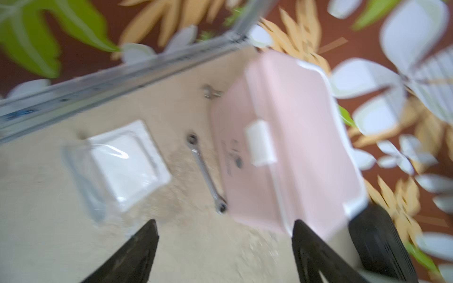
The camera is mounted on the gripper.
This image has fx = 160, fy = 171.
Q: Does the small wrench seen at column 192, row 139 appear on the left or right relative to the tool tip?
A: From what I can see, left.
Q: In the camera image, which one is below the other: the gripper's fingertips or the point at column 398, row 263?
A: The point at column 398, row 263 appears below the gripper's fingertips in the camera image.
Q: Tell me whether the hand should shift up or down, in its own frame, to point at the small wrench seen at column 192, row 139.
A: You'd move down.
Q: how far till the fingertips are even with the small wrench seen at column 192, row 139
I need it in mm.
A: The small wrench seen at column 192, row 139: 185 mm.
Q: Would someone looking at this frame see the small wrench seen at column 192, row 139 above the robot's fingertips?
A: Yes.
